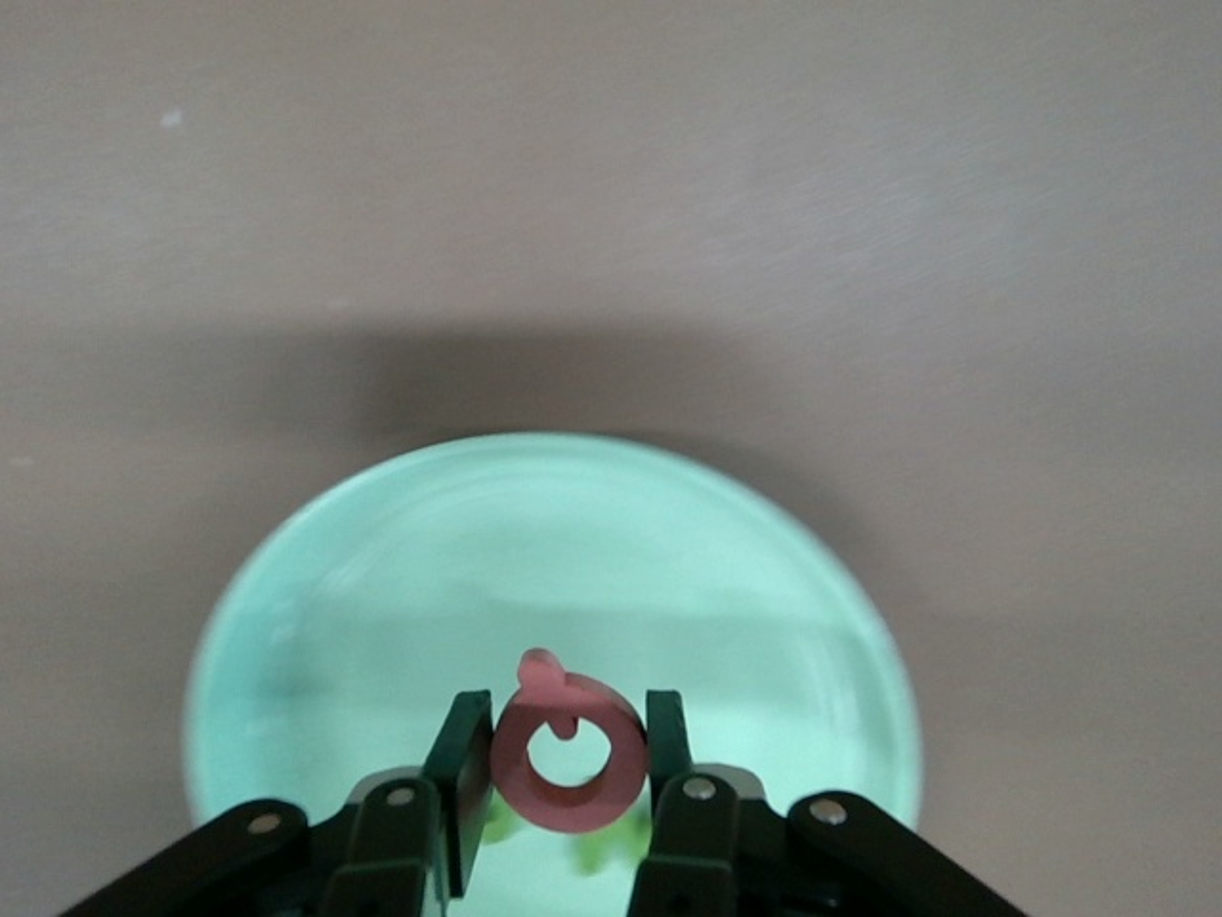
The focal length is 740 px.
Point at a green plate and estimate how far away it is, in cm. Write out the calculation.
Position in the image: (617, 554)
Edges: (209, 626), (885, 630)
Size in the image = √((885 − 209)² + (630 − 626)²) = 676 px
Physical size ≈ 17.7 cm
Depth = focal length × physical size / size in the image = 740 × 17.7 / 676 = 19.4 cm
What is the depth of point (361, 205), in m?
0.196
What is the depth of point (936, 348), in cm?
19.5
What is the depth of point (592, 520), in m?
0.202
